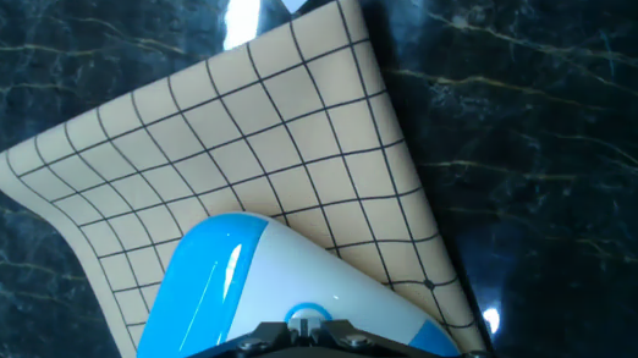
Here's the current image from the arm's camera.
How far is the spot at (534, 258) from where the picture was taken?
=> 25.4 centimeters.
The spot at (534, 258) from the spot at (303, 147), distance?
=> 11.9 centimeters.
dist the spot at (259, 299) to the spot at (605, 39)?
=> 19.0 centimeters.
What depth does the camera see the spot at (259, 299) at?
=> 27.1 centimeters.
Let me know the depth of the spot at (303, 147).
=> 26.8 centimeters.
